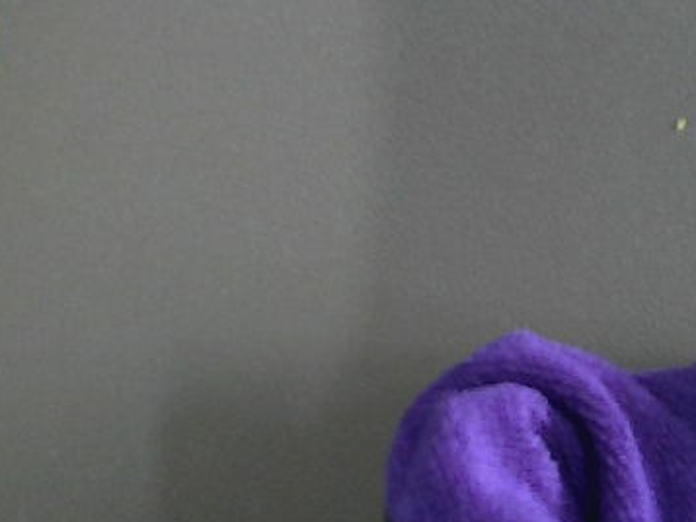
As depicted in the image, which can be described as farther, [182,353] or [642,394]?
[182,353]

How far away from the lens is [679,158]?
0.508ft

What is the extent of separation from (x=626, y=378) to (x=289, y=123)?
72 mm

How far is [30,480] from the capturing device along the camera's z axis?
0.544 feet

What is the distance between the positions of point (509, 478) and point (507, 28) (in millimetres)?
79

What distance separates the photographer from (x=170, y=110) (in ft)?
0.53

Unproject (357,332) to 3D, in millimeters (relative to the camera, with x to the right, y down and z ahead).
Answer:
(2, 13, 160)

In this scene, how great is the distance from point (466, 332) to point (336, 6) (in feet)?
0.20

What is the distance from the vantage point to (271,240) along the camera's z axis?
16.0 cm

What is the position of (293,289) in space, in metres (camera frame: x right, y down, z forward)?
(-0.009, 0.005, 0.161)

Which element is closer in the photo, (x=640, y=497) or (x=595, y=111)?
(x=640, y=497)

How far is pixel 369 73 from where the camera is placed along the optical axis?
15.8 centimetres

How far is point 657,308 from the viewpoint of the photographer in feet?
0.51

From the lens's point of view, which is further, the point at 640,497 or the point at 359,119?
the point at 359,119

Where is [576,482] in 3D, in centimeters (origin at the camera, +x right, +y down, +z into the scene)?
(3.2, 3.1, 12.4)

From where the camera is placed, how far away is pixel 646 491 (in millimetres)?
124

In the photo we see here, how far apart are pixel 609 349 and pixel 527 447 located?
4.2 cm

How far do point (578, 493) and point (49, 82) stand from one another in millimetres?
111

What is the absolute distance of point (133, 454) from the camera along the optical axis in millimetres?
164

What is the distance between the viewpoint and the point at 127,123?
0.528 ft

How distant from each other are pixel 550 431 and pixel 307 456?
52 mm
